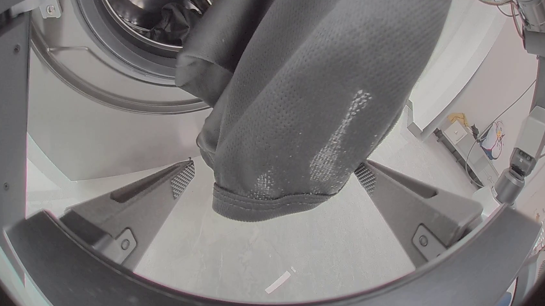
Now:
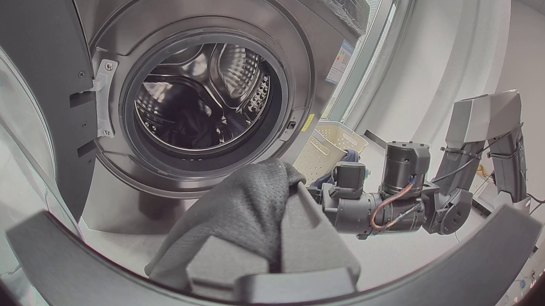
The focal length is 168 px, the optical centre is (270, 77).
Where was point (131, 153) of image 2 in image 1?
[90, 44]
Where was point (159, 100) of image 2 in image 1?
[137, 0]
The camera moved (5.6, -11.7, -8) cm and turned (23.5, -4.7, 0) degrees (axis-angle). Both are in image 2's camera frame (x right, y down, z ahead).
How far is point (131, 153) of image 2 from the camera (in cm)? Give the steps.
In image 1: (90, 44)
Lens distortion: too large to triangulate
Estimated depth ≈ 22.7 cm
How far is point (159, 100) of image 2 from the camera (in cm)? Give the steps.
In image 1: (137, 0)
Lens distortion: too large to triangulate
Estimated depth ≈ 49.0 cm
